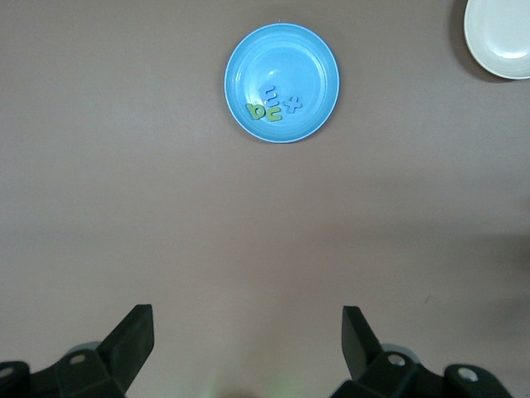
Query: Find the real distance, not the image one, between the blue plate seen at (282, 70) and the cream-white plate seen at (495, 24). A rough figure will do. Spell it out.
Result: three hundred sixty-seven millimetres
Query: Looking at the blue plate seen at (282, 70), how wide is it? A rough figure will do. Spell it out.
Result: one hundred ninety-nine millimetres
